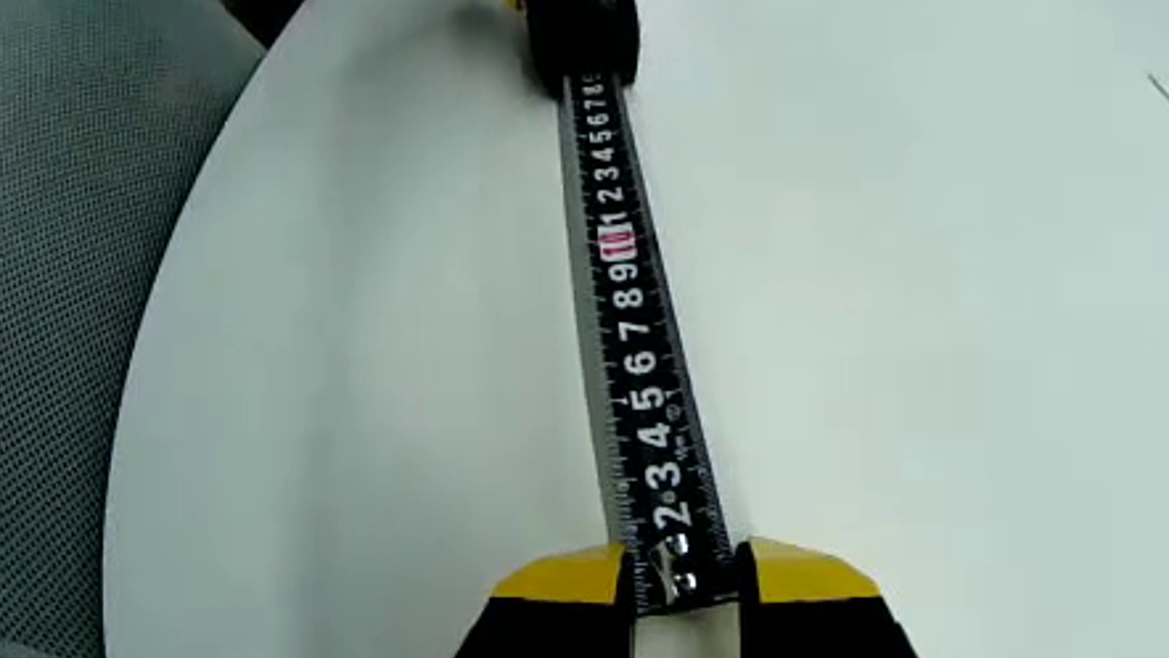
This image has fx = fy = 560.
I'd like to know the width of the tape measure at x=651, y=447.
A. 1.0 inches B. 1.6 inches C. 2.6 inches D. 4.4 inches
A.
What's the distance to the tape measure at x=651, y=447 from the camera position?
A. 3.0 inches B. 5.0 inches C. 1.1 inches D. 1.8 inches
B.
